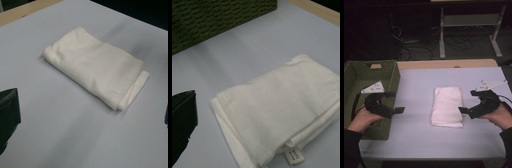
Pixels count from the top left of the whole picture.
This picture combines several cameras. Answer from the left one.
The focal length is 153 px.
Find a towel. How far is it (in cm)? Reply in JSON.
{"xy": [97, 70], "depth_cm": 30.3}
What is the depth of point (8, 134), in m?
0.076
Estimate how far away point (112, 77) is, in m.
0.300
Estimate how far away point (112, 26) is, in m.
0.477
